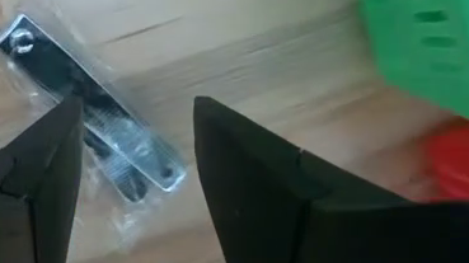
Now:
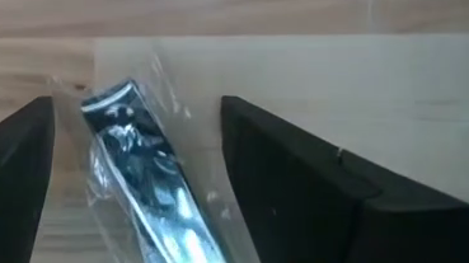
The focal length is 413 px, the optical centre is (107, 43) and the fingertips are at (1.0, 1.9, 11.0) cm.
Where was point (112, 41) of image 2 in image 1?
out of view
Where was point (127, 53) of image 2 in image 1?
out of view
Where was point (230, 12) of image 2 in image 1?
out of view
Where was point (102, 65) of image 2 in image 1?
[6, 9]
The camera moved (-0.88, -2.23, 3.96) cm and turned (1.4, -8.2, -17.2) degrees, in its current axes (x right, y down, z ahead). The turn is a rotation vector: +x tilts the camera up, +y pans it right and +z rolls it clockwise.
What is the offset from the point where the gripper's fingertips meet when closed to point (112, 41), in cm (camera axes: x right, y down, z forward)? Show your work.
Match in image 1: out of view, so can't triangulate
Depth ≈ 11.9 cm
Right of the camera = (x - centre x) × depth / focal length = (112 - 107) × 11.9 / 413 = 0.1 cm
Down from the camera = (y - centre y) × depth / focal length = (41 - 43) × 11.9 / 413 = -0.1 cm
From the fingertips = (right, down, depth) - fingertips = (0.1, -0.1, 11.9) - (1.0, 1.9, 11.0) = (-0.9, -2.0, 0.9) cm
Is that point where the fingertips would close? no
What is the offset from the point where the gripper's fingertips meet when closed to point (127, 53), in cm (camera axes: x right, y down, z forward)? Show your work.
Match in image 1: out of view, so can't triangulate
Depth ≈ 11.8 cm
Right of the camera = (x - centre x) × depth / focal length = (127 - 107) × 11.8 / 413 = 0.6 cm
Down from the camera = (y - centre y) × depth / focal length = (53 - 43) × 11.8 / 413 = 0.3 cm
From the fingertips = (right, down, depth) - fingertips = (0.6, 0.3, 11.8) - (1.0, 1.9, 11.0) = (-0.4, -1.6, 0.8) cm
Is that point where the fingertips would close? maybe
